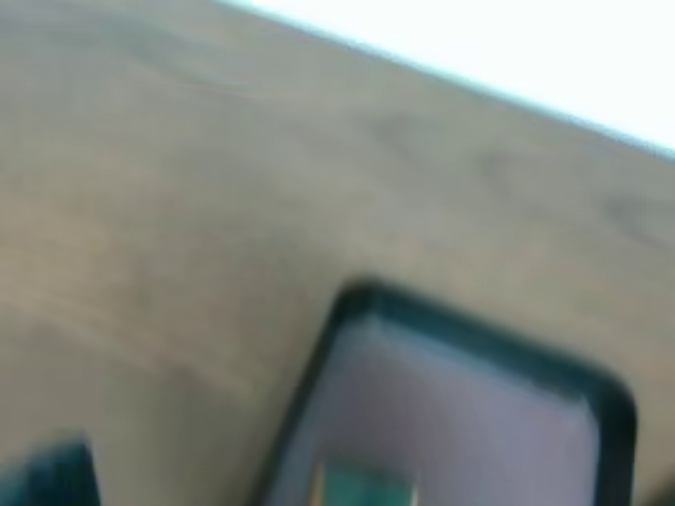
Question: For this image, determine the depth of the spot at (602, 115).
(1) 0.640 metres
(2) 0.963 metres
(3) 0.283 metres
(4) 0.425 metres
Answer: 1

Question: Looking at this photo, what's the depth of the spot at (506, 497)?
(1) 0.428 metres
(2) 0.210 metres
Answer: 1

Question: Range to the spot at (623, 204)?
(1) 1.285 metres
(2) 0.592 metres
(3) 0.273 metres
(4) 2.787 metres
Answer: 2

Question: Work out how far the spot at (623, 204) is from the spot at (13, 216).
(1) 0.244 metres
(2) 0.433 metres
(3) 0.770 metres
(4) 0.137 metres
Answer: 2

